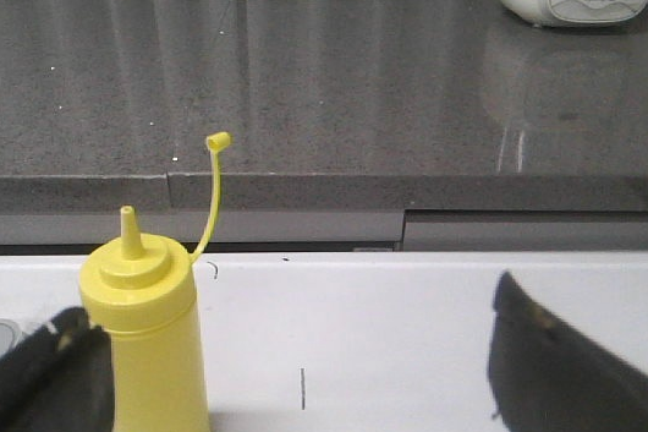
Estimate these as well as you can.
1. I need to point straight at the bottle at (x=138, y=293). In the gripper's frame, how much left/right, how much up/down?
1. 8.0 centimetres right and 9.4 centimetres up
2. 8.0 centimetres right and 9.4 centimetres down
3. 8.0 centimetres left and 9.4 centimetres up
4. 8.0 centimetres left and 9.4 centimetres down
4.
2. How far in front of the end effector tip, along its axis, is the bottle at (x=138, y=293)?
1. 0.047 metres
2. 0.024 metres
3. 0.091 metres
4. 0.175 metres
4.
